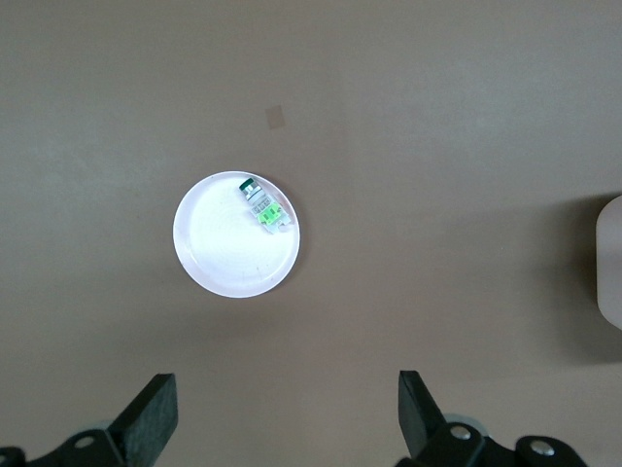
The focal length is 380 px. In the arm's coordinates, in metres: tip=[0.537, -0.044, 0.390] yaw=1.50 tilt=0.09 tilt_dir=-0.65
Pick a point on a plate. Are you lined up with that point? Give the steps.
Plate: pixel (234, 258)
Going straight down, the gripper lands at: (320, 236)
Error right in the image ≈ -0.129 m
Error up in the image ≈ -0.031 m
Image right, in the arm's axes = (cos(yaw), sin(yaw)) = (cos(1.50), sin(1.50)) = (0.071, 0.997)
Image up, in the arm's axes = (-sin(yaw), cos(yaw)) = (-0.997, 0.071)
Move = error right · image right + error up · image up = -0.129 · (0.071, 0.997) + (-0.031) · (-0.997, 0.071) = (0.022, -0.131) m
New position = tip + move = (0.537, -0.044) + (0.022, -0.131) = (0.559, -0.175) m
Distance to move = √(0.022² + (-0.131)²) = 0.133 m
Lined up (within 0.02 m)? 0.133 ≥ 0.02, so no
